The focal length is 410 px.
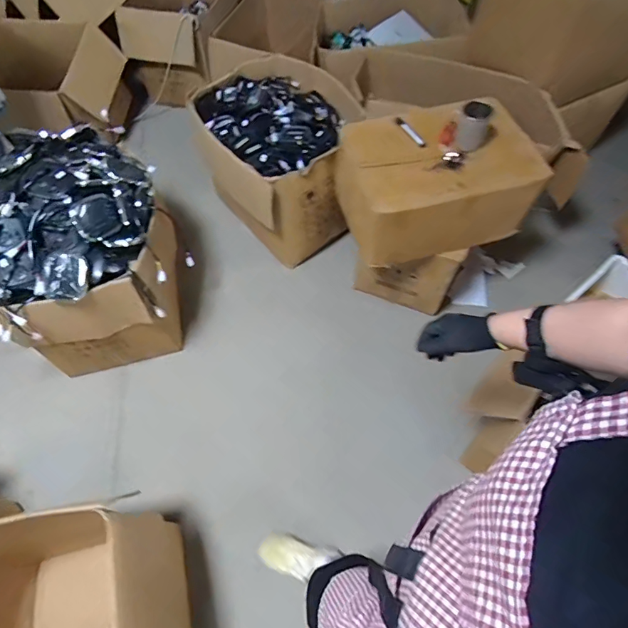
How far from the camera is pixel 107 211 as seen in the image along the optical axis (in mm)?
1123

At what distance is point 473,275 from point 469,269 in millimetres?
36

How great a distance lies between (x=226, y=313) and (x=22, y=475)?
871mm

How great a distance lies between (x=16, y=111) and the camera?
156.7cm

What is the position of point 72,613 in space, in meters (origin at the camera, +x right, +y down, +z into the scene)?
(-0.706, 0.874, 1.180)

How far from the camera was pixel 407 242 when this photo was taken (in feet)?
4.143

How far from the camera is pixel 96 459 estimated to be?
4.319 feet

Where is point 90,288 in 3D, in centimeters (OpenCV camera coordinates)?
(-59.5, -6.9, 107.5)

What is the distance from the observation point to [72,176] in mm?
1068

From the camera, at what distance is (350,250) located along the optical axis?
5.135ft

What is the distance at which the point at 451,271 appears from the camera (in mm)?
1342

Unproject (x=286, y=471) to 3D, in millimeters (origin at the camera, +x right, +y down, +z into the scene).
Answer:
(-109, 619, 1612)

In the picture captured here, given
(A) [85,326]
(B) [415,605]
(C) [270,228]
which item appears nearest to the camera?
(B) [415,605]

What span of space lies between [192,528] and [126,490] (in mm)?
237

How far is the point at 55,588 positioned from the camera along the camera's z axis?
117.0 centimetres

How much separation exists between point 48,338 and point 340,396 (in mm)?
1136

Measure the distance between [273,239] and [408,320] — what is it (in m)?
0.627

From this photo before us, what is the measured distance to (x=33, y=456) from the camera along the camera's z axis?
135.3 cm

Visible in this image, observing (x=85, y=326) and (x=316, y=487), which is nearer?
(x=85, y=326)

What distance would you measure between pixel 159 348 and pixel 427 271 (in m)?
0.945

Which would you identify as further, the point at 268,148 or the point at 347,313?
the point at 347,313

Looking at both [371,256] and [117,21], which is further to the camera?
[117,21]

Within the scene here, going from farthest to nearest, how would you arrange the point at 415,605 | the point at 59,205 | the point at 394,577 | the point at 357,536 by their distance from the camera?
the point at 357,536 > the point at 59,205 > the point at 394,577 > the point at 415,605
